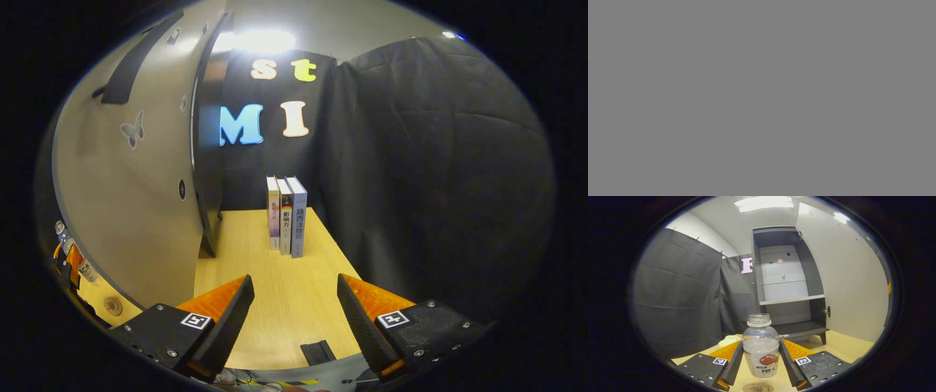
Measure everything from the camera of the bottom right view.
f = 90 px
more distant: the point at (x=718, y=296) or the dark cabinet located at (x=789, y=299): The point at (x=718, y=296)
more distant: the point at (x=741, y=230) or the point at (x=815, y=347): The point at (x=741, y=230)
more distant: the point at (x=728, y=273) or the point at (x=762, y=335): The point at (x=728, y=273)
